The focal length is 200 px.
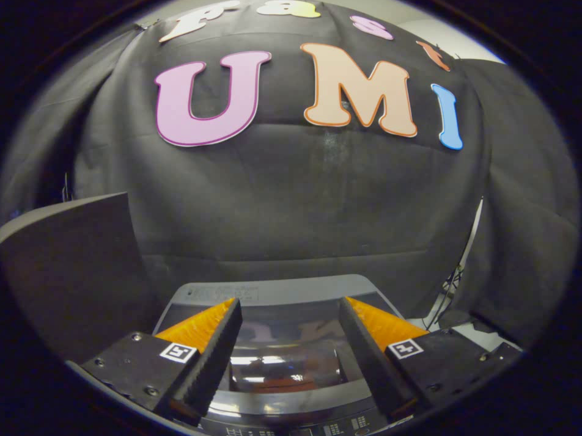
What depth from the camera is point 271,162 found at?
415 millimetres

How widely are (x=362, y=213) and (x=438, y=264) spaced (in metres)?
0.455

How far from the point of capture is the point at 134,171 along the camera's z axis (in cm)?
37.8

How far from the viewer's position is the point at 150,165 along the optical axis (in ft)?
1.256

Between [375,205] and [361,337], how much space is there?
441 mm

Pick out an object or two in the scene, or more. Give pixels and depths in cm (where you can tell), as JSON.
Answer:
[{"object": "grey top-loading washing machine", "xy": [276, 292]}, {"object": "control panel", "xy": [297, 433]}, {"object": "stand leg", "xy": [450, 284], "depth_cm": 76.0}, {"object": "dark grey flat panel", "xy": [74, 266]}]

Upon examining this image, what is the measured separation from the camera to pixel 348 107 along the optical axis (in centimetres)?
37.8

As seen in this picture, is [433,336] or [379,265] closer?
[433,336]

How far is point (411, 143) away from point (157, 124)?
65.2 cm

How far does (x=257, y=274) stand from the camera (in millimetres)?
495

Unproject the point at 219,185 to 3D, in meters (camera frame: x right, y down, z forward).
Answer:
(-0.158, -0.083, 0.420)

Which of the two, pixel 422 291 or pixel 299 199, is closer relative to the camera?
pixel 299 199

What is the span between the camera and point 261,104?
0.369 metres

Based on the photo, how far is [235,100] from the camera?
14.16 inches

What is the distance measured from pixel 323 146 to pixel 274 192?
162mm

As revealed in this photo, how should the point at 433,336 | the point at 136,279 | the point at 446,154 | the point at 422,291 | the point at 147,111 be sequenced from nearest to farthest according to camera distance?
the point at 433,336, the point at 136,279, the point at 147,111, the point at 446,154, the point at 422,291

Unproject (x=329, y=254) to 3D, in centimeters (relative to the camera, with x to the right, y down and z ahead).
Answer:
(10.0, 10.9, 50.2)

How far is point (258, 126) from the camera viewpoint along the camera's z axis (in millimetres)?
386
